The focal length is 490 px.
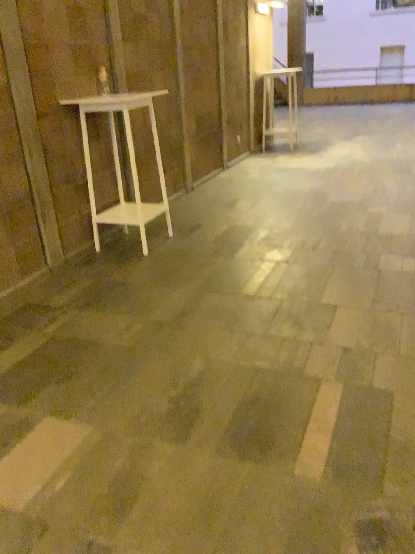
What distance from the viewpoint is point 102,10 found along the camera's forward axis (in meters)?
4.00

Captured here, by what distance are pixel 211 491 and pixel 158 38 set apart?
4488 mm

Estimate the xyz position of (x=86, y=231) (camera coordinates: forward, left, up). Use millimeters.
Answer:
(4065, 999, 375)

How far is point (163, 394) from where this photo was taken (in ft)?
7.30

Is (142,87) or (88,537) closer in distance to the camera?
(88,537)

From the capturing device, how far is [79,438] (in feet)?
6.59

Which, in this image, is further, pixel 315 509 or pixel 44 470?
pixel 44 470

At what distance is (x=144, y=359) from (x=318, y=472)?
1073 millimetres

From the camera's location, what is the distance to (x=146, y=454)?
6.24 feet

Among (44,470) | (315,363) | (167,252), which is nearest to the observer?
(44,470)

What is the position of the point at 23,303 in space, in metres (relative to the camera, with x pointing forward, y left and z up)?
(3.21, 1.20, -0.17)

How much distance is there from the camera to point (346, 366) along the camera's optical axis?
7.76 feet

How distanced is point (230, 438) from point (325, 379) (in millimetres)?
570

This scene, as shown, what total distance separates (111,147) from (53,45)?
0.95 m

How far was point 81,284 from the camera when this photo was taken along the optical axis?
3.47 m

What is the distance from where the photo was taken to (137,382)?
232 cm

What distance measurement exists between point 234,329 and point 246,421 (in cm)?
79

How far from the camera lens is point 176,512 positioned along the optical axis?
1.65 meters

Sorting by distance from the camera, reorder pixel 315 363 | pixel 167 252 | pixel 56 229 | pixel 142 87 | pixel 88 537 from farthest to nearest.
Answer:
1. pixel 142 87
2. pixel 167 252
3. pixel 56 229
4. pixel 315 363
5. pixel 88 537

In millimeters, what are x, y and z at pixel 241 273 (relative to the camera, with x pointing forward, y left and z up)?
(3470, -241, 26)

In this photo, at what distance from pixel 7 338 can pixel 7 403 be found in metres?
0.63

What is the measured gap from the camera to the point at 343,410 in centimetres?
207

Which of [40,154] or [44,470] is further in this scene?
[40,154]
